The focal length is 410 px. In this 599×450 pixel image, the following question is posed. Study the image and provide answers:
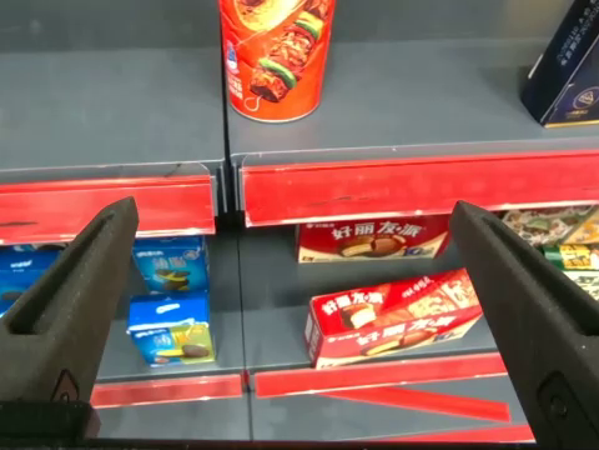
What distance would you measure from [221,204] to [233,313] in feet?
1.36

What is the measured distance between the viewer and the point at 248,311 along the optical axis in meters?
0.67

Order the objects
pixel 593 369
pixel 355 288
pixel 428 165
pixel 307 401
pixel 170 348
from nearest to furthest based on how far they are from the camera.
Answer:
pixel 593 369 → pixel 428 165 → pixel 170 348 → pixel 355 288 → pixel 307 401

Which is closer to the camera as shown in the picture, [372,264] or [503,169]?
[503,169]

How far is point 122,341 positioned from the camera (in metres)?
0.60

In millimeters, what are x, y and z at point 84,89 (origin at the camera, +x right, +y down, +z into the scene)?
(-167, -105, 301)

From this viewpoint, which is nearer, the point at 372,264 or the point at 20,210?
the point at 20,210

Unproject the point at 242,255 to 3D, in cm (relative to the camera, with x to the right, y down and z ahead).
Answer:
(-10.3, 5.5, 72.7)

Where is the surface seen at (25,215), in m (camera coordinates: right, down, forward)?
(-0.179, -0.006, 0.251)

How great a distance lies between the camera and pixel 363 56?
1.178 feet

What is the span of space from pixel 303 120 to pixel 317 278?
0.45 metres

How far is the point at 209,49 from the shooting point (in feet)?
1.15

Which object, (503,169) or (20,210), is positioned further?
(503,169)

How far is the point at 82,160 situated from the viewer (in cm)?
25.6

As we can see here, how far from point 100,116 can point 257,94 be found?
116 millimetres

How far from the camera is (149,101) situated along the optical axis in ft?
0.98

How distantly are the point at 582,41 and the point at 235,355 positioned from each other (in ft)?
1.80

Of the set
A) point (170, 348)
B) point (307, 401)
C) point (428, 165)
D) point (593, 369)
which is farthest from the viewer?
point (307, 401)

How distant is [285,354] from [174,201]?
0.42 meters

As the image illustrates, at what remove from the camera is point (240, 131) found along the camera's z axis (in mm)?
289

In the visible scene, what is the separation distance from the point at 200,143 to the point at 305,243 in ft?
1.41

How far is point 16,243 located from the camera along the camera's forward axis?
259 millimetres

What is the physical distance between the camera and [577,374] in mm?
77
